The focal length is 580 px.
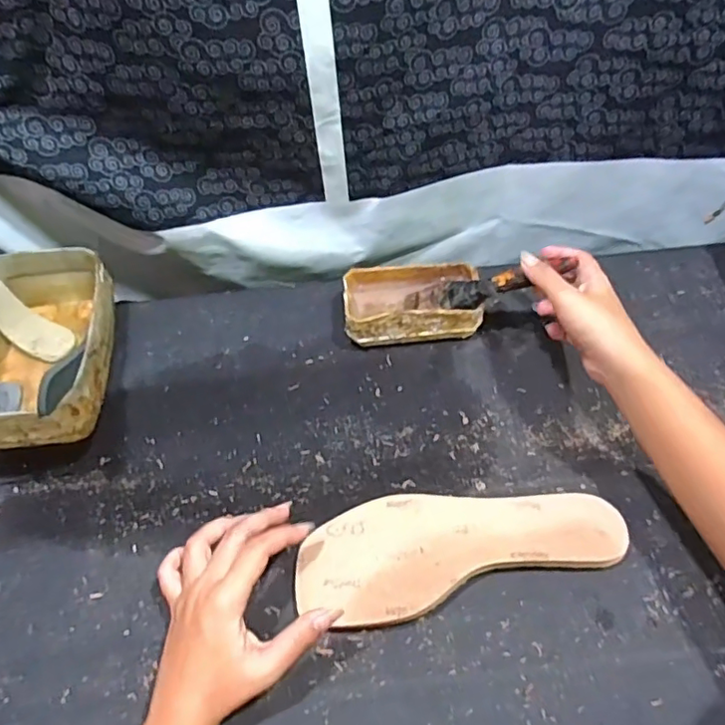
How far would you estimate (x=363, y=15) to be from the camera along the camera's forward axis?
0.553 metres

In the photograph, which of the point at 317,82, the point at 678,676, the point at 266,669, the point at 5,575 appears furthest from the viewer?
the point at 317,82

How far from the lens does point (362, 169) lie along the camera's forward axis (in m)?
0.697

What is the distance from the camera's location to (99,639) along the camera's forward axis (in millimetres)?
415

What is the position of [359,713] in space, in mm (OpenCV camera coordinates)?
(-2, 230, 380)

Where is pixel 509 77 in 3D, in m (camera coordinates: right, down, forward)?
(0.166, -0.322, 0.654)

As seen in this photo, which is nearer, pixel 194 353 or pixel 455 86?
pixel 194 353

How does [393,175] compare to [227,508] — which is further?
[393,175]

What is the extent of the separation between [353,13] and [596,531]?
506mm

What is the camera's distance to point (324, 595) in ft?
1.338

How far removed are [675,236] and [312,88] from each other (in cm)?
57.9

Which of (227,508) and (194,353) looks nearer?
(227,508)

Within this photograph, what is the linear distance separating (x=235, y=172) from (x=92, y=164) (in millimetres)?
159

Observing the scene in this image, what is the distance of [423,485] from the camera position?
480 mm

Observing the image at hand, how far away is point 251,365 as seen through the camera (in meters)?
0.541

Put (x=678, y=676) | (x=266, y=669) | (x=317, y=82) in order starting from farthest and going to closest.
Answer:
(x=317, y=82) → (x=678, y=676) → (x=266, y=669)

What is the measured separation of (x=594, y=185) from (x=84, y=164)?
0.655m

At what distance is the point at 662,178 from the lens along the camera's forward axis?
0.781m

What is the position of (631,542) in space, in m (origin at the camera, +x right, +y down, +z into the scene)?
(0.202, 0.135, 0.434)

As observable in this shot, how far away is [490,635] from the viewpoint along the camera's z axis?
1.321 feet

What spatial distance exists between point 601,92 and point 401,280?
357 millimetres

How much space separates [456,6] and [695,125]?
0.344 meters

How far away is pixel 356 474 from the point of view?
501 millimetres
